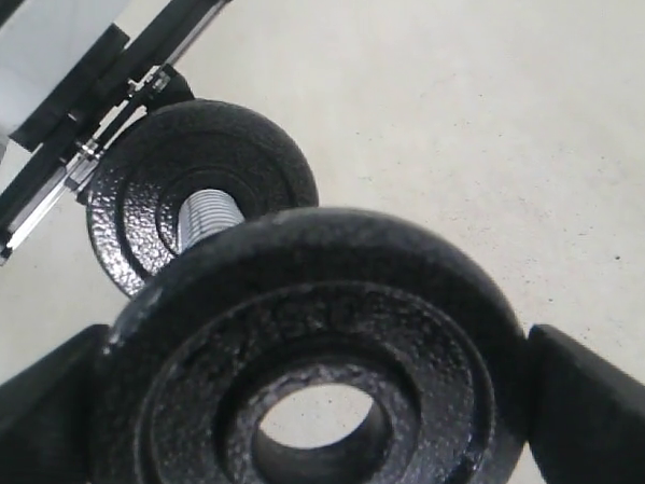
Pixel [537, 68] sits 40.2 cm from the camera.
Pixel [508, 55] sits 42.3 cm from the camera.
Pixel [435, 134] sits 39.1 cm from the camera.
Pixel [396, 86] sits 44.2 cm from the camera.
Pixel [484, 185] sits 34.7 cm from the camera.
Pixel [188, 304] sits 9.6 cm from the camera.
